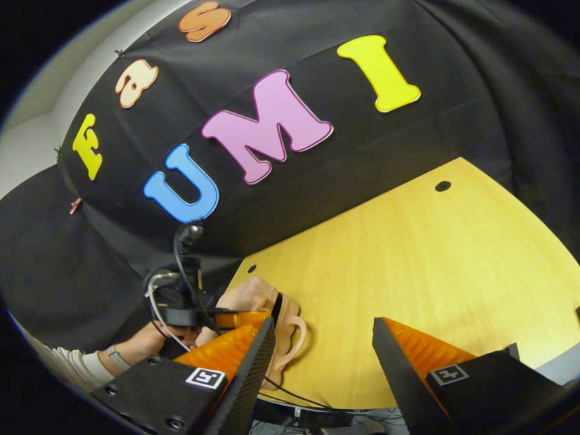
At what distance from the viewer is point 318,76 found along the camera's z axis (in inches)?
21.70

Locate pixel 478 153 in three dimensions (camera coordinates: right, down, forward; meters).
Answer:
(0.704, -0.289, 0.601)

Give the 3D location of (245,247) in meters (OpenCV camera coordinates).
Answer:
(-0.211, 0.154, 1.027)

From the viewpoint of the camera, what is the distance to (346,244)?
715mm

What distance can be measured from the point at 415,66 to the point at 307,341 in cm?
96.2

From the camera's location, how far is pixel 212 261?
1.12 metres

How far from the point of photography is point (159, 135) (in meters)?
0.71

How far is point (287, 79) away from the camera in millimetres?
566

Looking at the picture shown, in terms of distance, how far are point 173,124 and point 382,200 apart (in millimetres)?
840

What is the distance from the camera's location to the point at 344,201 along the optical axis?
2.662 feet

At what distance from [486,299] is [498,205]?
30.2cm

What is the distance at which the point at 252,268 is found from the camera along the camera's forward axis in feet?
3.30

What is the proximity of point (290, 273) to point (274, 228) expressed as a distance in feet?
0.79

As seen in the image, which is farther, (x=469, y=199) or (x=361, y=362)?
(x=469, y=199)

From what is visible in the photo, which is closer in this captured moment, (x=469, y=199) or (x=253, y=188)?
(x=469, y=199)

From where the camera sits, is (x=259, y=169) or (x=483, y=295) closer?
(x=483, y=295)

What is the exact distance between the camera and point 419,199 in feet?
2.10

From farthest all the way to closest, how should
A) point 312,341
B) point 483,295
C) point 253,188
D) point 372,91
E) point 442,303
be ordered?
point 253,188 > point 372,91 > point 312,341 > point 442,303 > point 483,295

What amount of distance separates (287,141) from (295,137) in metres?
0.03

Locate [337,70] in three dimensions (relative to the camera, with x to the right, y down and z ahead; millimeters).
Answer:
(127, -503, 530)

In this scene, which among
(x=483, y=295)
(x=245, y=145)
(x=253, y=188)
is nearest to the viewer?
(x=483, y=295)

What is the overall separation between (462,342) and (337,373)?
25.9 cm

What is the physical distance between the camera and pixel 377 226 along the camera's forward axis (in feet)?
2.24
